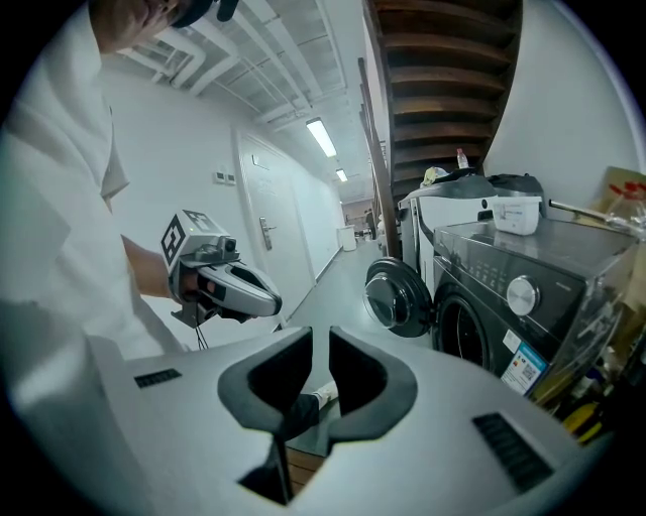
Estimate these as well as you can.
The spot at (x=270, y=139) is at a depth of 168 centimeters.
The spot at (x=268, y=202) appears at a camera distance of 160 centimeters.
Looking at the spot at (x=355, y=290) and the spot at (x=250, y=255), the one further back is the spot at (x=355, y=290).
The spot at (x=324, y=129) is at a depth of 175 centimeters.
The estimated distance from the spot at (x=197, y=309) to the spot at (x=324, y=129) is 246 centimeters.
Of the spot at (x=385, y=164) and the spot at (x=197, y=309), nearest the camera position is the spot at (x=197, y=309).
